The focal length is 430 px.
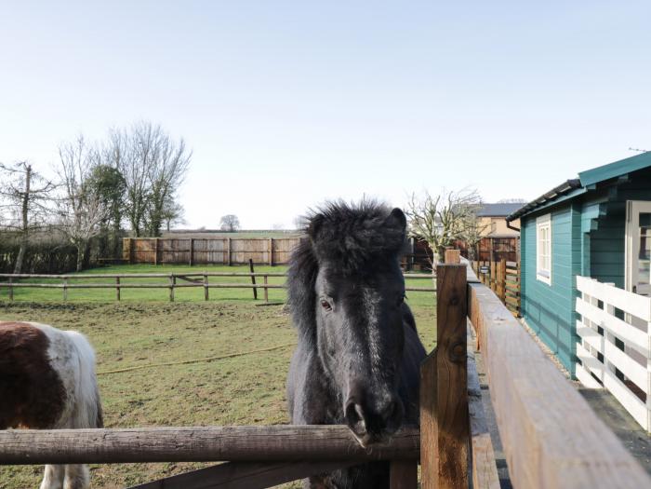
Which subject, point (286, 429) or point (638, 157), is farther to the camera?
point (638, 157)

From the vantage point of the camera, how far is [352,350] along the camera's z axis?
1691 millimetres

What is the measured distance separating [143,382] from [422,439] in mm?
6199

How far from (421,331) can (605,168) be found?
5449 mm

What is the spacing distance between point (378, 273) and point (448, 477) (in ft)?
2.63

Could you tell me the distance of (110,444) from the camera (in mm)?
1784

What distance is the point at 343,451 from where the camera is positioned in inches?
67.1

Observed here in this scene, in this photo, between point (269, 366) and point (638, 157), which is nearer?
point (638, 157)

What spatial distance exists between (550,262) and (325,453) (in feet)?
27.4

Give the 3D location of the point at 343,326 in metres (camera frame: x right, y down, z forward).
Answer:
(0.07, 0.34, 1.78)

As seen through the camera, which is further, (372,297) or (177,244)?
(177,244)

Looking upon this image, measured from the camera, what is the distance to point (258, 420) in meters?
5.18

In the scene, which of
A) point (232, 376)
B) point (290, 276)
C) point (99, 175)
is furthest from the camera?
point (99, 175)

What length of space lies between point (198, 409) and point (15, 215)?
1977cm

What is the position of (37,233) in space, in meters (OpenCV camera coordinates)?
(-14.41, -0.56, 21.77)

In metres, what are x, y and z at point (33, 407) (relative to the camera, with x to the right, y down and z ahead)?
(-2.41, 1.35, 3.60)

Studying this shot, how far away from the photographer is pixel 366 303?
1798 millimetres

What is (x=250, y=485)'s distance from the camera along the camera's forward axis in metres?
1.78

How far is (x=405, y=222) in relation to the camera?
7.09ft

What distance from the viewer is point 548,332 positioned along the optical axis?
9.09 m

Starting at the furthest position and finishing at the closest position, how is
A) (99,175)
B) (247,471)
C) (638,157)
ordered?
1. (99,175)
2. (638,157)
3. (247,471)

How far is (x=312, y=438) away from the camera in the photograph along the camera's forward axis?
5.62ft

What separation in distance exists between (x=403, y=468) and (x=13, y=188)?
23707mm
